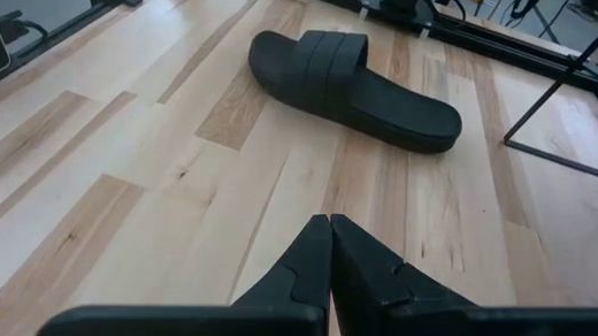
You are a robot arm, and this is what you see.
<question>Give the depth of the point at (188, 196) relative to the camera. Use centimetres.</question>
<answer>30.5 centimetres.</answer>
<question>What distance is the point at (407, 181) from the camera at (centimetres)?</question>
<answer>38.0 centimetres.</answer>
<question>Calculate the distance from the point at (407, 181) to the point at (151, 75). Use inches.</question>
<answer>11.5 inches.</answer>
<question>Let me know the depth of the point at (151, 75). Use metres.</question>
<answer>0.399 metres.</answer>
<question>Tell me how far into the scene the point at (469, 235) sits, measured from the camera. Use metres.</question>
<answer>0.350 metres.</answer>
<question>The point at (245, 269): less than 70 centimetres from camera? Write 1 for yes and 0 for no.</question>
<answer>1</answer>
